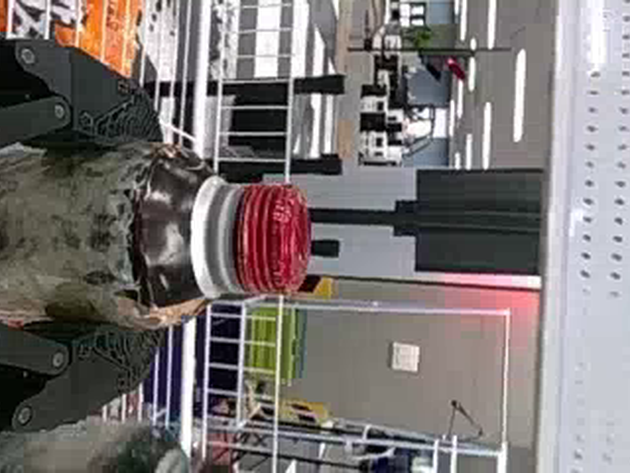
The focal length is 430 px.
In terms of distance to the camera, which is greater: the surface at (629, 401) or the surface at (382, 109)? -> the surface at (382, 109)
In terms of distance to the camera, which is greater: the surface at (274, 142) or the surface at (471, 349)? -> the surface at (274, 142)
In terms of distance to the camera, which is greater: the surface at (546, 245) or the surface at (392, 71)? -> the surface at (392, 71)
